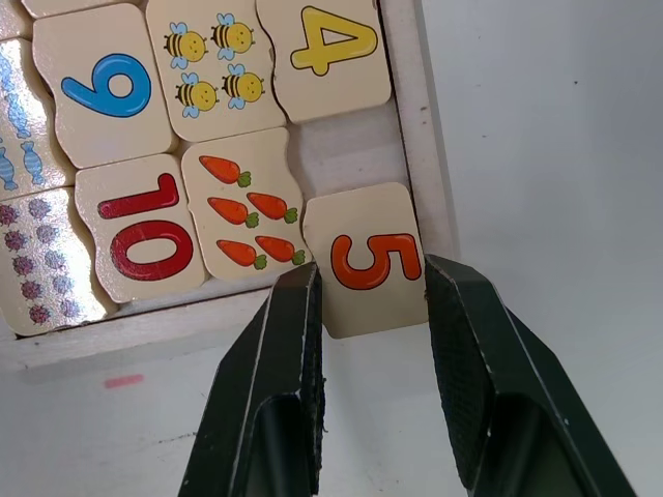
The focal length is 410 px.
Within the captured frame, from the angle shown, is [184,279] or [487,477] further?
[184,279]

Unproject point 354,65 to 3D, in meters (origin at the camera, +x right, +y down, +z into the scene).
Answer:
(0.005, -0.043, 0.097)

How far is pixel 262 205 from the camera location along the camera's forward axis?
103 millimetres

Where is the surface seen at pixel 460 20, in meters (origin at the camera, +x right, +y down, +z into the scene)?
(0.032, -0.055, 0.099)

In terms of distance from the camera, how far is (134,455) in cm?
12.0

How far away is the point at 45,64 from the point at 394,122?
0.085m

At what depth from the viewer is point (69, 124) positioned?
9.8 cm

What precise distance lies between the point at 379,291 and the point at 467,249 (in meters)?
0.028

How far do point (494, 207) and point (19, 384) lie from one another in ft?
0.466

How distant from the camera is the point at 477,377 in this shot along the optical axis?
66 millimetres

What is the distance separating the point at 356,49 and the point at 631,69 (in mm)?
72

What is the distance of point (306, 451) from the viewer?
65 millimetres

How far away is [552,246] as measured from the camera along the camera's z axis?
0.111 meters

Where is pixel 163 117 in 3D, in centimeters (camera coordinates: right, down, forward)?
(-4.1, -3.1, 9.8)

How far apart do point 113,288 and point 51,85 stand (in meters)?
0.052

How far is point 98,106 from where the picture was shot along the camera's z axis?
0.097 meters

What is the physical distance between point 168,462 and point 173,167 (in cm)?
8.8

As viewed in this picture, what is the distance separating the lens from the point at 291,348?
68mm

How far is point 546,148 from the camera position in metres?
0.106

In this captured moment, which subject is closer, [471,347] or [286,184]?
[471,347]

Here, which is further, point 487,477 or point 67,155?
point 67,155
